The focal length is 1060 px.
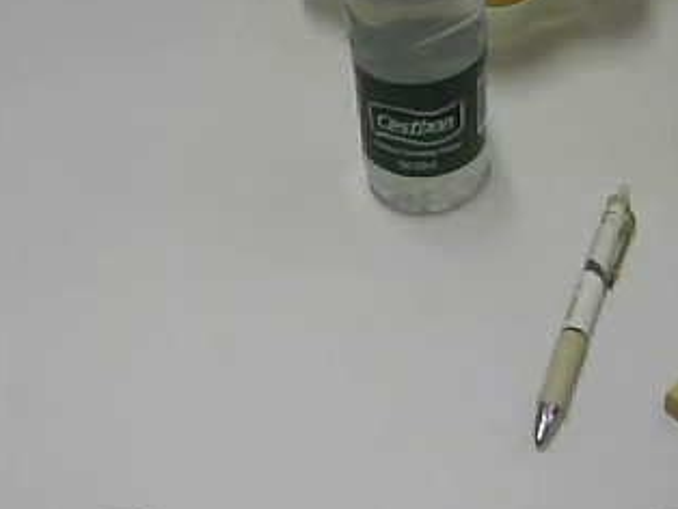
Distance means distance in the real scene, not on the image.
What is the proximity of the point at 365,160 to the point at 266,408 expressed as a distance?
13.1 centimetres

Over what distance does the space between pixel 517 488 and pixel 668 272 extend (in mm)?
128

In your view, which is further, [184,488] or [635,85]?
[635,85]

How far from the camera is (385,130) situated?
1.492 ft

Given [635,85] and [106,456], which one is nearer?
[106,456]

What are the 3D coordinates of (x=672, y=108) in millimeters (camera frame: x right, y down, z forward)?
(165, -72, 525)

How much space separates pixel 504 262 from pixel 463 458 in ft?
0.345

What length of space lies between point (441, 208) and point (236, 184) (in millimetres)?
102

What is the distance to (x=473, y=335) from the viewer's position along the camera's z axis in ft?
1.422

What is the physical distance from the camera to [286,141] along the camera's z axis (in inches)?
21.12

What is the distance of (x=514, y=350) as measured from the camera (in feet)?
1.397

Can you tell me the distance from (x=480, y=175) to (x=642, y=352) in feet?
0.384

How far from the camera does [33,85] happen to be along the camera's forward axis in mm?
588

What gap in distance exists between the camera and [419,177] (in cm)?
46.9

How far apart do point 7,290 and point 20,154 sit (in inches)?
3.81

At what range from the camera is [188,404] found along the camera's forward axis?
0.422m

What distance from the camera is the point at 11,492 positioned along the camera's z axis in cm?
39.9

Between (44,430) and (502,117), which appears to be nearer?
(44,430)

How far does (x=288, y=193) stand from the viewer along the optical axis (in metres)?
0.508

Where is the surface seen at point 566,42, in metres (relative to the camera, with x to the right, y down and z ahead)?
(0.122, -0.114, 0.573)

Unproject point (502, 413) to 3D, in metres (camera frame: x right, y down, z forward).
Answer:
(0.063, 0.061, 0.404)
